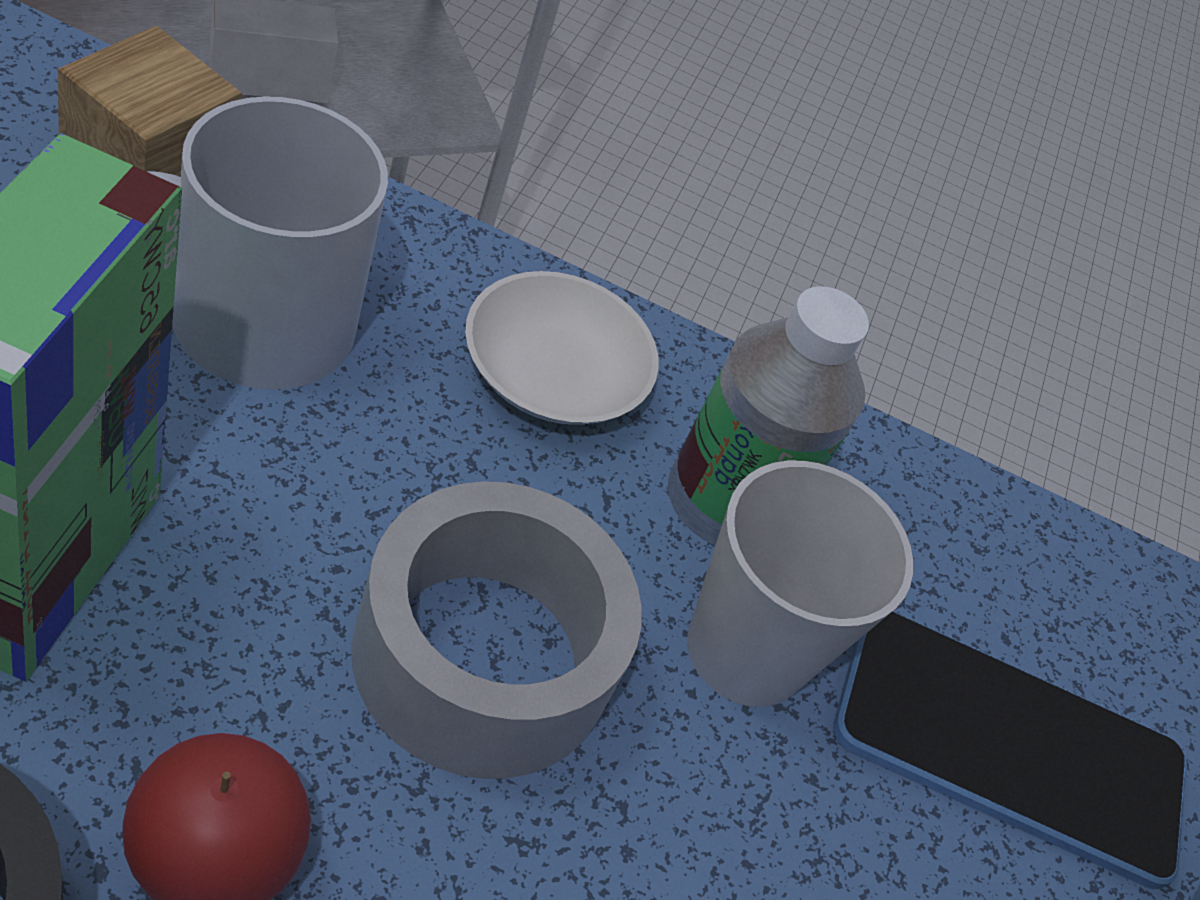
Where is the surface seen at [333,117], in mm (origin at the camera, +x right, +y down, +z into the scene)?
(-111, -139, 630)

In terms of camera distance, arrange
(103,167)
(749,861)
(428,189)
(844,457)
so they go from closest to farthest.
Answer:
(103,167)
(749,861)
(844,457)
(428,189)

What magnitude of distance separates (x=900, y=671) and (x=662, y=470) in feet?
0.45

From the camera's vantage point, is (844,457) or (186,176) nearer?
(186,176)

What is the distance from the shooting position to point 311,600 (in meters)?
0.59

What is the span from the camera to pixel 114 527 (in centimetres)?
56.4

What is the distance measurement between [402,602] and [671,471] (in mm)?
173

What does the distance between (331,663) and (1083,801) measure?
0.31m

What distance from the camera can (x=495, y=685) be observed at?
53.8cm

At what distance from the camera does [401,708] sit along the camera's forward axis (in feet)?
1.80

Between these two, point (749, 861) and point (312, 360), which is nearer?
point (749, 861)

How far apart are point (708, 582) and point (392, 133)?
45.32 inches

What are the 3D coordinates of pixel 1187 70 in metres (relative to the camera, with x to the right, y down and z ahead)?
(1.088, -0.703, 2.794)

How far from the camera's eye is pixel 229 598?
586 millimetres

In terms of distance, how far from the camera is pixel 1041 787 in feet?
2.04

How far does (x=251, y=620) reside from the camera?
1.910ft

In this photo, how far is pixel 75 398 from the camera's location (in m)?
0.47

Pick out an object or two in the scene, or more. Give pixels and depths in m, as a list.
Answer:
- box (78,379): 0.463 m
- mug (265,276): 0.598 m
